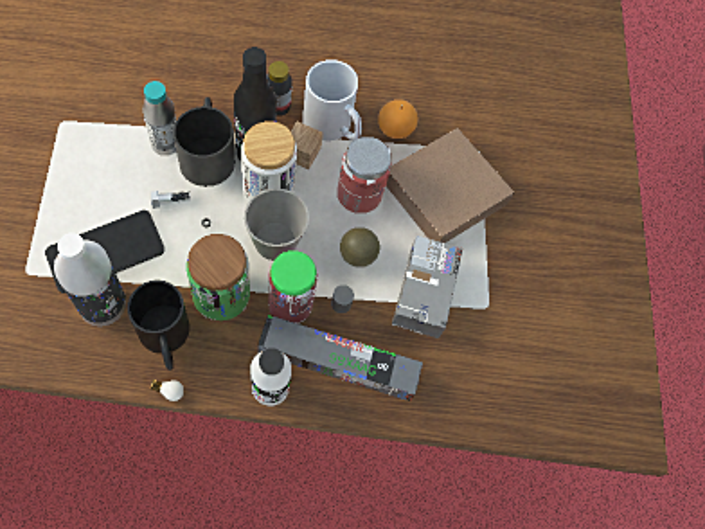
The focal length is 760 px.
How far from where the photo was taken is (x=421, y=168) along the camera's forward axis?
113.4cm

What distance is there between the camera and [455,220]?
43.54 inches

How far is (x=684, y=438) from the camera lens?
1.895 m

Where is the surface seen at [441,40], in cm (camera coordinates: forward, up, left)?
(128.3, 37.6, -14.9)

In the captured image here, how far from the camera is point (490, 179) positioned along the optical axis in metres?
1.139

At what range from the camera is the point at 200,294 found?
37.98 inches

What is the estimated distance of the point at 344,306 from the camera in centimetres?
105.0

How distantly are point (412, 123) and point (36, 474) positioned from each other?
3.879ft

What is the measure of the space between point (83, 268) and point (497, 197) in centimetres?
59.1

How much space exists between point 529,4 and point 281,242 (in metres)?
0.626

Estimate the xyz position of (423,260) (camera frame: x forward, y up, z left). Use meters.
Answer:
(1.069, 0.007, -0.096)

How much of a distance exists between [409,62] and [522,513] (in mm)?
1066

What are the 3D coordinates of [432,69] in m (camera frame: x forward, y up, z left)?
(1.257, 0.321, -0.131)

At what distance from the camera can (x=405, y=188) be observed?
111.8 centimetres

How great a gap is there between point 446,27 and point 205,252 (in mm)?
621

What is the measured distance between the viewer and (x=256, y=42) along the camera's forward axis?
1.244m

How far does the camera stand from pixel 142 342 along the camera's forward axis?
1.005 m
